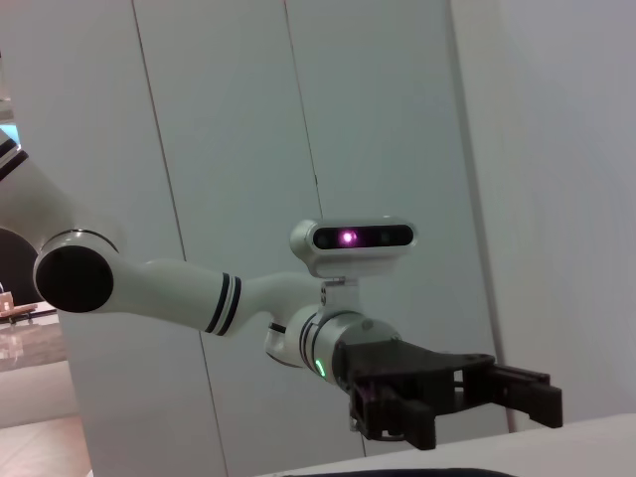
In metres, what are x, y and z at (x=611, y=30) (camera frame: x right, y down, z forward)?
(0.328, -0.241, 0.695)

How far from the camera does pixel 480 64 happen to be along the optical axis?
1.139 meters

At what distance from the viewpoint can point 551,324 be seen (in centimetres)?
106.6

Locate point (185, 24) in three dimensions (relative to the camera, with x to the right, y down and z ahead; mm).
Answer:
(-310, -483, 1351)

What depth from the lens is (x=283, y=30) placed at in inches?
52.67

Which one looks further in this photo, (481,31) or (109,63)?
(109,63)

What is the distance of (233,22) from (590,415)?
1.059 metres

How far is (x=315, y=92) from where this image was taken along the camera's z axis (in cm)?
135.2

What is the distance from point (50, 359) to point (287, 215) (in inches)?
117.46

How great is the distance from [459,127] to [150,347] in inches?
35.95

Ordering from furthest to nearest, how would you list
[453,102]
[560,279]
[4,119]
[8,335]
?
[8,335]
[4,119]
[453,102]
[560,279]

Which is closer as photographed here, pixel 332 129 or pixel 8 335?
pixel 332 129

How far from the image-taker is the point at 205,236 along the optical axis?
1.420m

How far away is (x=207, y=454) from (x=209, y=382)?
192 millimetres

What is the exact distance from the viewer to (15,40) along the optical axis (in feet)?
4.496

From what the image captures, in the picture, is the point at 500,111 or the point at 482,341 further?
the point at 482,341

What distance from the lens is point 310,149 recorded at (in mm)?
1370

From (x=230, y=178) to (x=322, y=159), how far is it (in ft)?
0.719

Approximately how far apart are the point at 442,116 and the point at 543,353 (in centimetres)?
54.9

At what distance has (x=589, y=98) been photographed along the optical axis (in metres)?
0.774

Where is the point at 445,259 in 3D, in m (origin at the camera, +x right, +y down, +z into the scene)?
(0.280, 0.044, 1.390)

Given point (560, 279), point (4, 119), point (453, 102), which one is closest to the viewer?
point (560, 279)

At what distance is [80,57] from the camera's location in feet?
4.501
